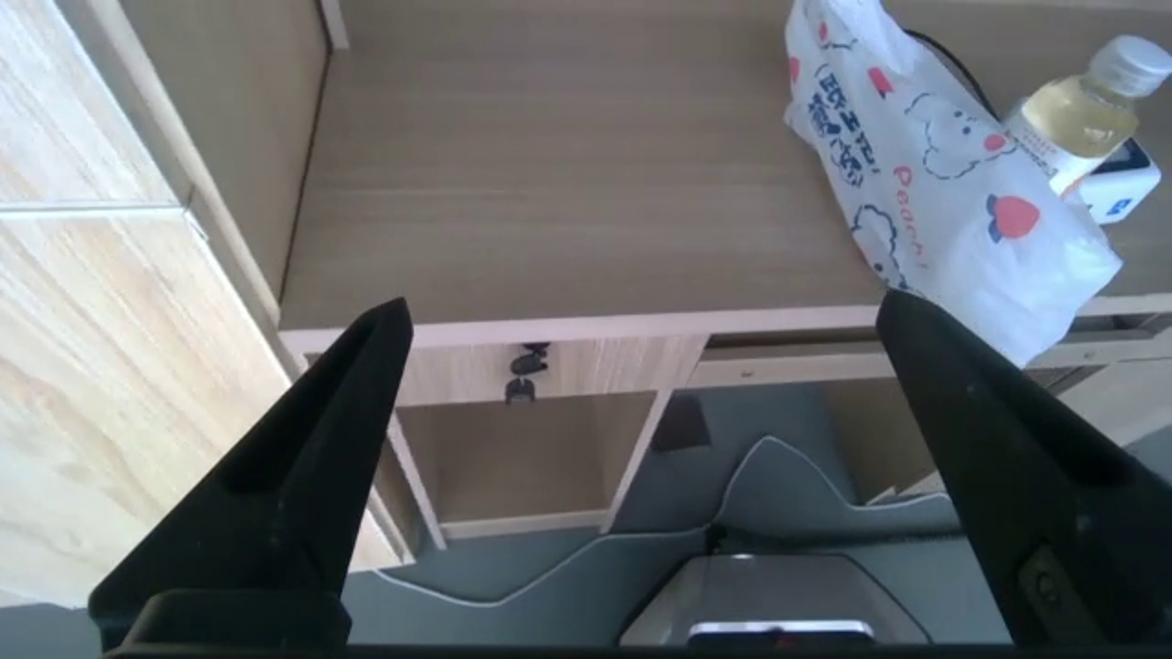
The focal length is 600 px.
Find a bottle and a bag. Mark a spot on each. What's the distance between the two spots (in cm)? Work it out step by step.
Bottle: pixel (1072, 125), depth: about 39.9 cm
Bag: pixel (971, 238), depth: about 38.1 cm
Gap in the image plane: about 11.2 cm
Depth gap = 39.9 - 38.1 = 1.8 cm
Distance = sqrt(gap in the image plane^2 + depth gap^2) = sqrt(11.2^2 + 1.8^2) = 11.3 cm
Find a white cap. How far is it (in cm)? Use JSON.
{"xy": [1132, 63], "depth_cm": 37.0}
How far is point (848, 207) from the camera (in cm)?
48.5
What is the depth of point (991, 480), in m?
0.092
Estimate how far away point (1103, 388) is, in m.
0.737
